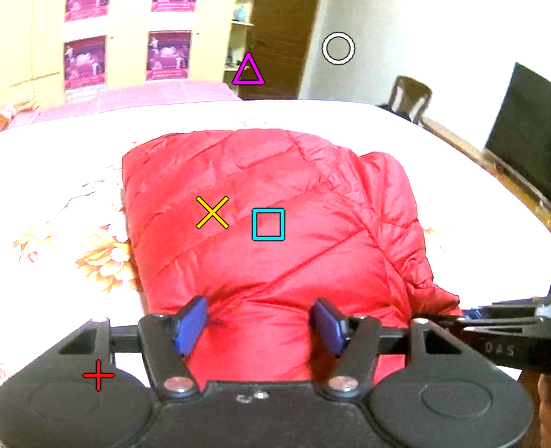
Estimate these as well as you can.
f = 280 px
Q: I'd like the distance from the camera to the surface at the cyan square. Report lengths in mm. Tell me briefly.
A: Somewhere near 163 mm.
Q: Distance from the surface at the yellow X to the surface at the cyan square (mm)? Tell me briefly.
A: 36 mm or so.
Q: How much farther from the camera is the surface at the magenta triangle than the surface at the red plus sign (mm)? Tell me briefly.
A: About 2618 mm.
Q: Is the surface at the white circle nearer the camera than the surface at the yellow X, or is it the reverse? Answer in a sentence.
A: That's the surface at the yellow X.
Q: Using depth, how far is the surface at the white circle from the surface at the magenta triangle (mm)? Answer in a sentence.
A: It comes to 1029 mm.
